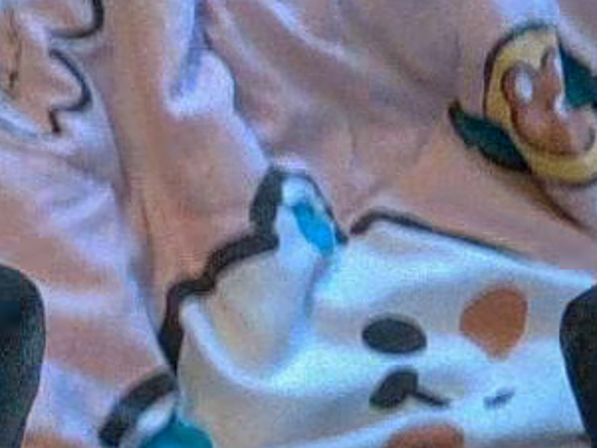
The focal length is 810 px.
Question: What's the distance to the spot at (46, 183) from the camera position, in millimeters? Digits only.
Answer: 280

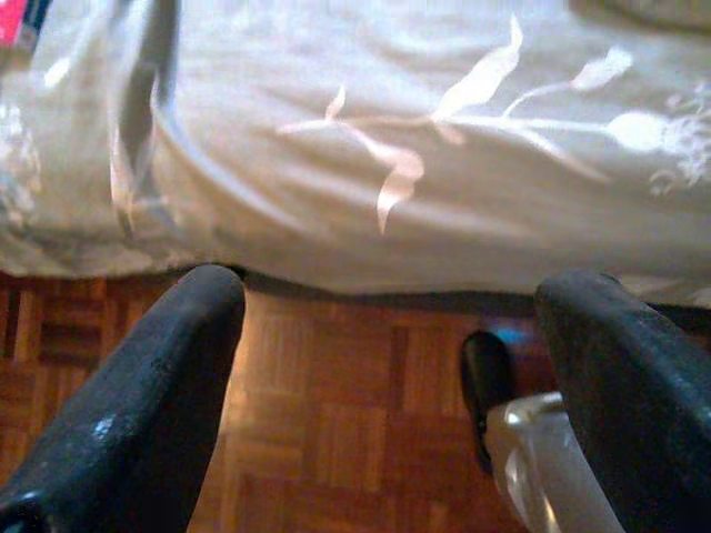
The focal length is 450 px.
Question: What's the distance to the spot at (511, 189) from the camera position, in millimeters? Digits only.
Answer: 238

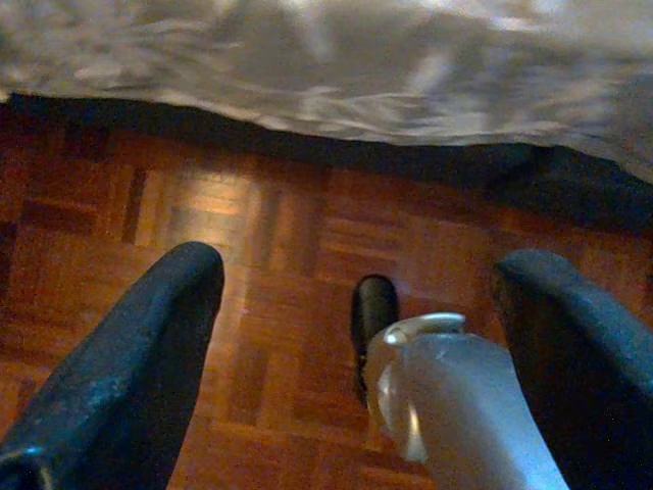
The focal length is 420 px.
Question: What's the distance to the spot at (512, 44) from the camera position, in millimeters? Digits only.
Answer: 240

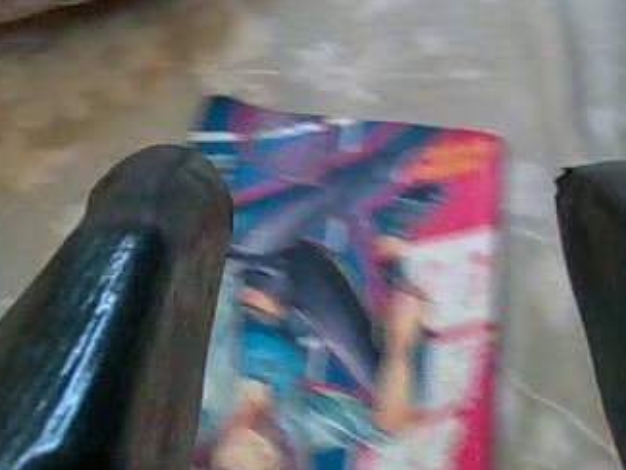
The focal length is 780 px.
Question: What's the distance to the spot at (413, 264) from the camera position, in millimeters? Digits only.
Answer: 323

